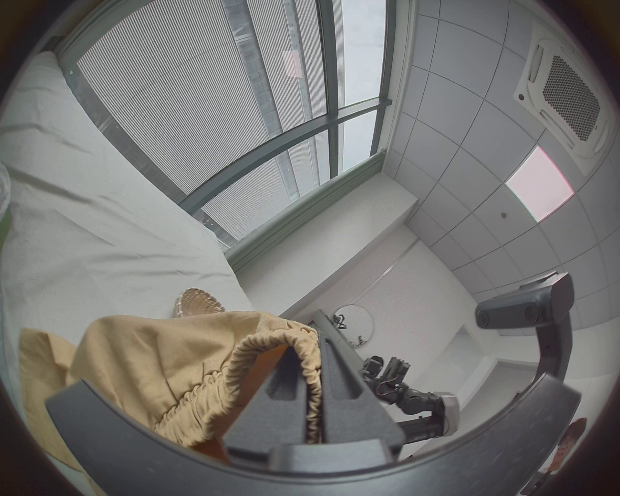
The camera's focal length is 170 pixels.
Which of pixel (350,179) and pixel (346,99) is at the front, depth-wise?
Answer: pixel (346,99)
Distance from camera: which is greater, pixel (256,154) or pixel (274,222)?
Answer: pixel (274,222)
Camera distance of pixel (381,175) (m)? Leave out the unit.
Answer: 2.50
